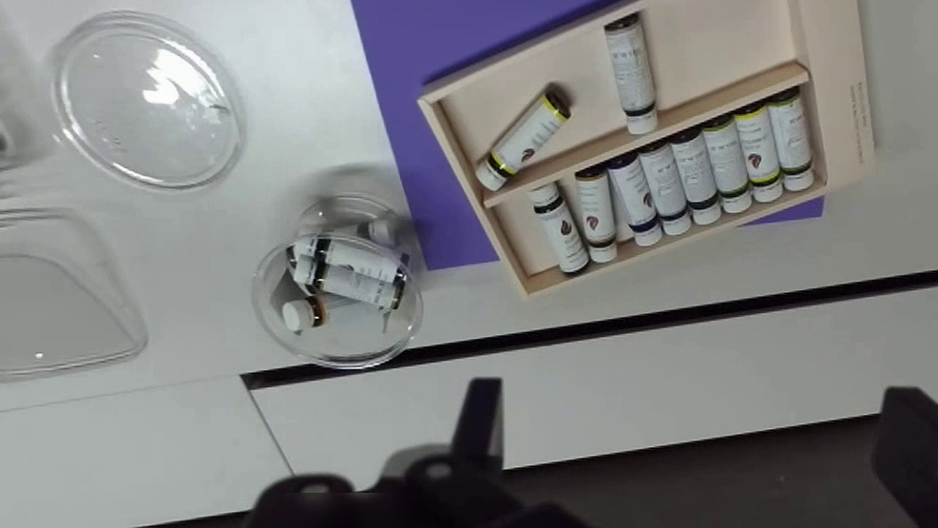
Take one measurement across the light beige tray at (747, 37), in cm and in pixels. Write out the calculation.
Real span ≈ 28.7 cm
Opposite edges: (463, 189), (861, 48)
Apparent span = √((861 - 463)² + (189 - 48)²) = 422 px
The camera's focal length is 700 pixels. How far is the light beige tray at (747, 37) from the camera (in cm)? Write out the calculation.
Depth = focal length × real span / apparent span = 700 × 28.7 / 422 = 47.6 cm
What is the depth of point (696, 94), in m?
0.500
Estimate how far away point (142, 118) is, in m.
0.477
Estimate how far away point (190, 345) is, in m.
0.596
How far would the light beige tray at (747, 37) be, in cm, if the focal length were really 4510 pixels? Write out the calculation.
Depth = focal length × real span / apparent span = 4510 × 28.7 / 422 = 306.7 cm
